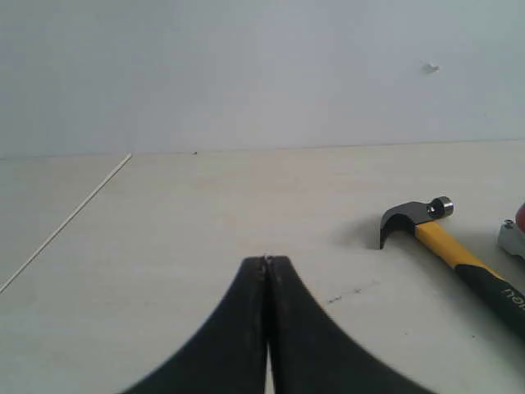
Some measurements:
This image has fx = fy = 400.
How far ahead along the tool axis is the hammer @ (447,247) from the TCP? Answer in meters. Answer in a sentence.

Along the tool axis, the hammer @ (447,247) sits beyond the tool tip by 0.251 metres.

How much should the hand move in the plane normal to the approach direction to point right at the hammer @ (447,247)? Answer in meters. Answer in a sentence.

In the gripper frame, pointing the fingers straight at the hammer @ (447,247) calls for a shift of 0.182 metres to the right and 0.132 metres down.

